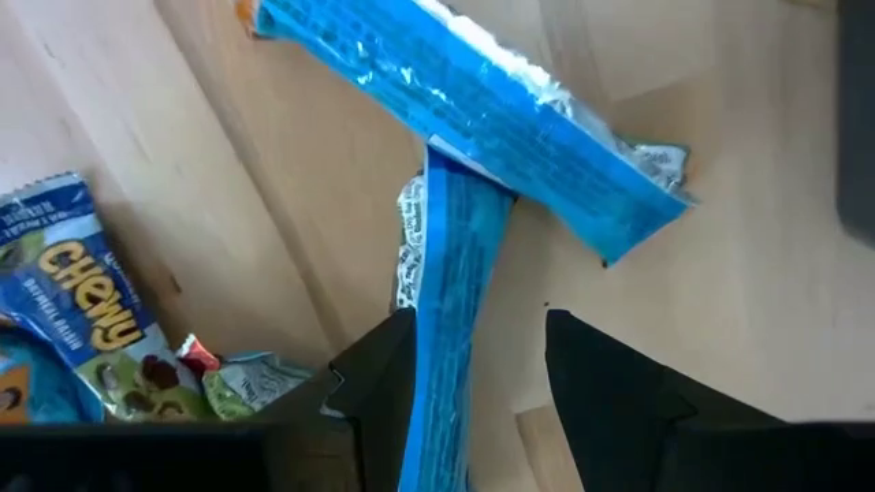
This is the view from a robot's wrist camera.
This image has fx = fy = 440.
**Question:** Suppose the planner mirrors the frame horizontally. Which side, right or left, holds the multicoloured chewy bar @ (82,308)?
**Answer:** right

**Question:** For an arm entering from the left edge of the camera's view, which of the multicoloured chewy bar @ (82,308) or the blue bar @ (447,315) is first in line?
**Answer:** the multicoloured chewy bar

